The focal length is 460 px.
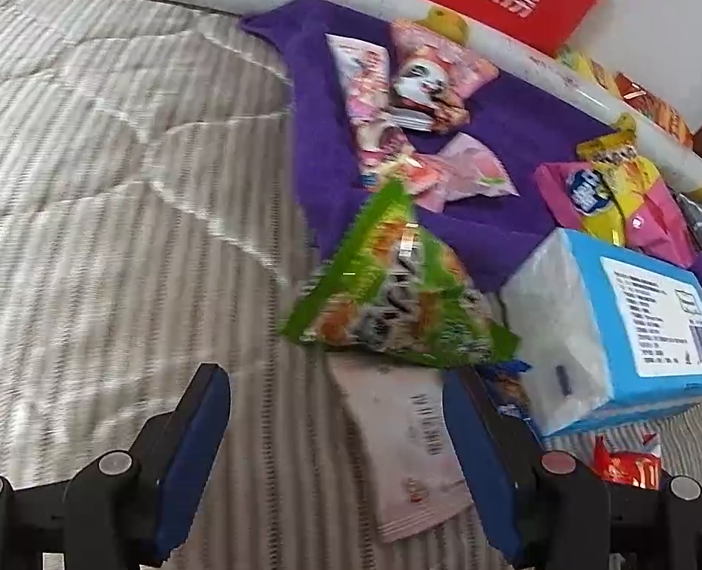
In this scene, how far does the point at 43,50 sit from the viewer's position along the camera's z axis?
209mm

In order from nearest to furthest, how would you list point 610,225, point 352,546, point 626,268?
point 352,546 → point 626,268 → point 610,225

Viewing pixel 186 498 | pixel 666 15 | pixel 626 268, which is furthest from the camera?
pixel 666 15

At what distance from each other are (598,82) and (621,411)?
0.45 metres

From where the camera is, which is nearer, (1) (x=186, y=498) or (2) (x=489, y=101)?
(1) (x=186, y=498)

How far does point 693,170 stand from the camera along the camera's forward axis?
48.4 centimetres

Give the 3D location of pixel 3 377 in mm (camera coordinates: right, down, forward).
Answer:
(-122, 35, 126)

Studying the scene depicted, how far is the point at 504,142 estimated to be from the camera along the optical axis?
34.3 centimetres

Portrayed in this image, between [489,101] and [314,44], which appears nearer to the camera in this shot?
[314,44]

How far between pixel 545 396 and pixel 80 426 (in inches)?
7.73

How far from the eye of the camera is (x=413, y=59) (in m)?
0.26

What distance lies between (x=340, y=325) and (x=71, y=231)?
0.391 ft

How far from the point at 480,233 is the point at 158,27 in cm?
25.3

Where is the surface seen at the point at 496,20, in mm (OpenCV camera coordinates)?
(141, -249, 367)

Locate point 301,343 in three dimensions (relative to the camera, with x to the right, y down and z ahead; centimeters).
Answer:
(-2.0, 2.4, 18.4)

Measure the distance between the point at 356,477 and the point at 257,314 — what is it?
0.08m

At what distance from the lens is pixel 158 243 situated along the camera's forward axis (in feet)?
0.59

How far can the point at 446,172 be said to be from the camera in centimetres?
23.8

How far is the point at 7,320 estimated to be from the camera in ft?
0.45

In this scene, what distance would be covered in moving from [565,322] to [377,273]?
9.6cm

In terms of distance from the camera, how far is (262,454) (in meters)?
0.15

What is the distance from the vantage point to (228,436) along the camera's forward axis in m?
0.15
